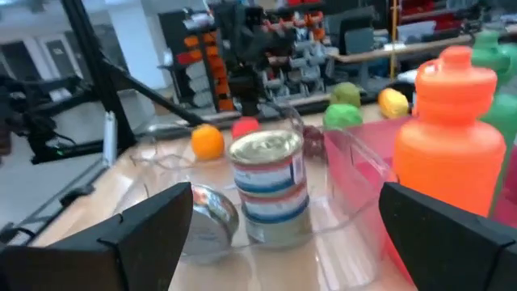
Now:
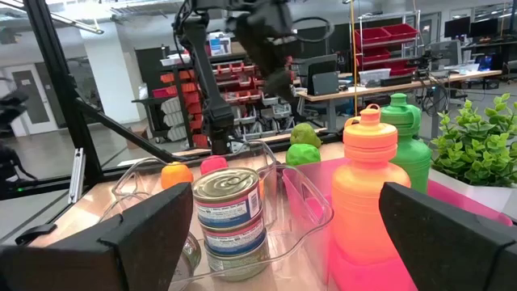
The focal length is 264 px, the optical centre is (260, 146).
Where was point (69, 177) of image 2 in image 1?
[103, 141]
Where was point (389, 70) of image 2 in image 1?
[433, 24]
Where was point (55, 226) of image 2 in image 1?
[93, 189]
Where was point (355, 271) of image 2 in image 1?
hidden
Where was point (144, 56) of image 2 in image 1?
[167, 20]
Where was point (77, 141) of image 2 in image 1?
[108, 106]
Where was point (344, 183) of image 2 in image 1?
[413, 144]
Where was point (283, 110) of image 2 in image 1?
[311, 72]
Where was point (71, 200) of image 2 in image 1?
[107, 164]
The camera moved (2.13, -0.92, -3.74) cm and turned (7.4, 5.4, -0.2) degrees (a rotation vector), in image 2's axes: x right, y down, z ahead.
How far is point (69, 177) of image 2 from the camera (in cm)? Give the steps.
Match in image 1: (103, 141)
Lens distortion: small
Corrected for the turn = (103, 141) rotated by (-7.4, -5.4, 0.2) degrees = (66, 175)
Shift in x = 66 − 69 = -3 px, too small to triangulate
Depth ≈ 75.1 cm
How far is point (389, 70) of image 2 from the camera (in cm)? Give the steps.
Match in image 1: (433, 24)
Lens distortion: small
Corrected for the turn = (433, 24) rotated by (-7.4, -5.4, 0.2) degrees = (393, 69)
Shift in x = 393 − 389 = 4 px, too small to triangulate
Depth ≈ 239.6 cm
